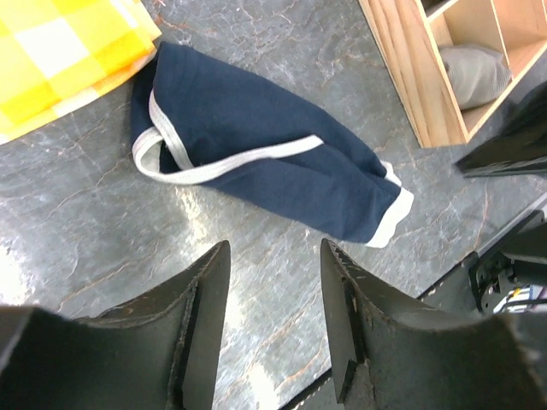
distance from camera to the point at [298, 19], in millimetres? Roughly 263 millimetres from the viewpoint.
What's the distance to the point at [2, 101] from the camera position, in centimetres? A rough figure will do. 16 centimetres.
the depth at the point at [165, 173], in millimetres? It's 205 millimetres away.
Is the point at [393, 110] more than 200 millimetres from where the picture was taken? yes
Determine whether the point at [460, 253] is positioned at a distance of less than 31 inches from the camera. yes
